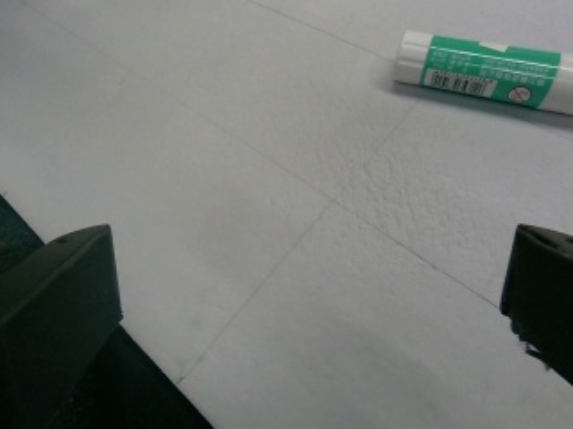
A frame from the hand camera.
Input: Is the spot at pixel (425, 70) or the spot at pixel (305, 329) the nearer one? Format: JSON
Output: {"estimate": "spot at pixel (305, 329)"}
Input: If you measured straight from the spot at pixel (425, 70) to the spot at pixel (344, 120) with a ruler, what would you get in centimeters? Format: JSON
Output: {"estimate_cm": 4.7}
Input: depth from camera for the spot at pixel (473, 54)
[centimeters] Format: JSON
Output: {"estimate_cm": 19.0}
